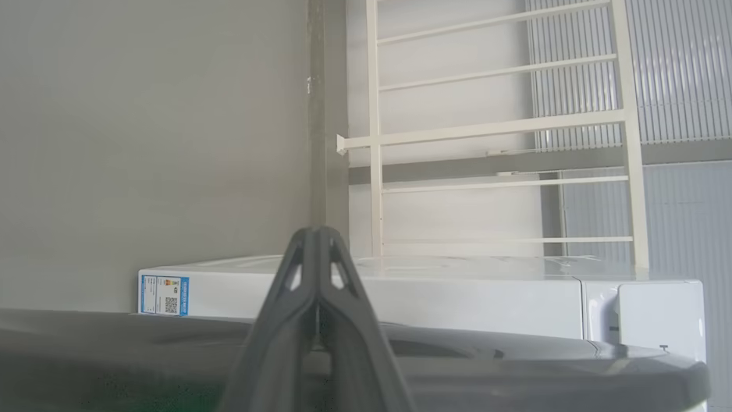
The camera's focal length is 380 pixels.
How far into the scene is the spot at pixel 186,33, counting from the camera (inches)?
28.6in
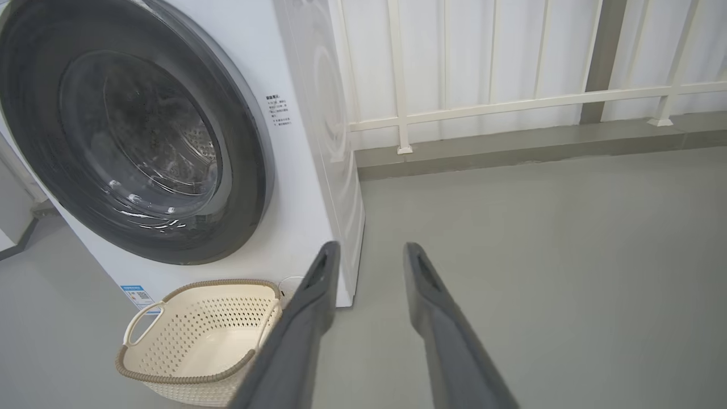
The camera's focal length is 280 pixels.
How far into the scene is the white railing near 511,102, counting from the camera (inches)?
44.3in
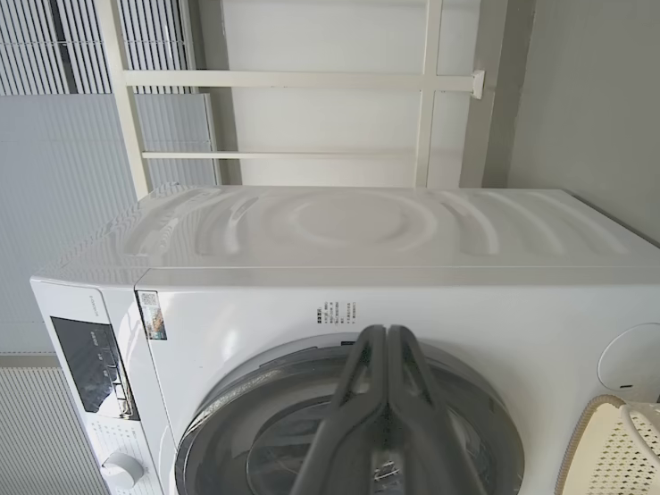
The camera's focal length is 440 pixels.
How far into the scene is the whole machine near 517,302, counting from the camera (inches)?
18.6in
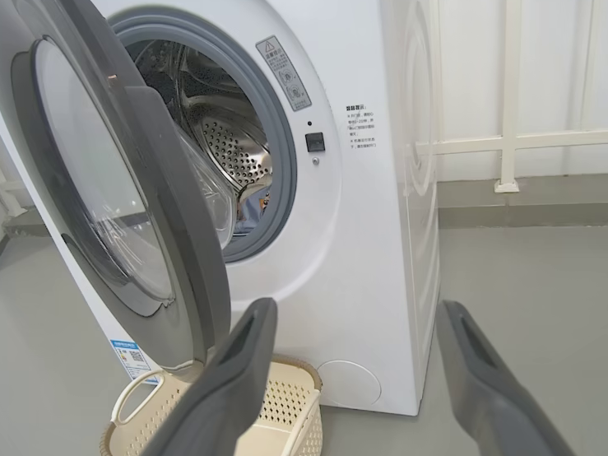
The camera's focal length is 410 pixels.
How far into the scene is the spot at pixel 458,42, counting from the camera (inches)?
41.1in
